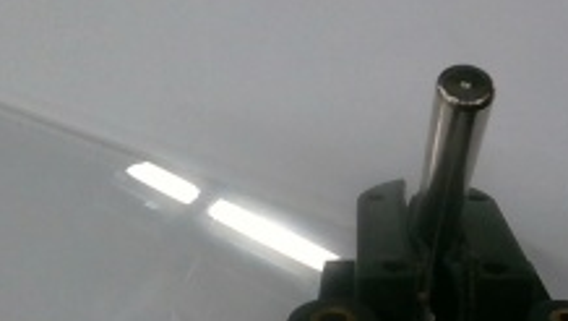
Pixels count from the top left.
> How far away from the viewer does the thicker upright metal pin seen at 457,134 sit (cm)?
7.1
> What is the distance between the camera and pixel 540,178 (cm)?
12.9
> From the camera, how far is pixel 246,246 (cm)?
12.9
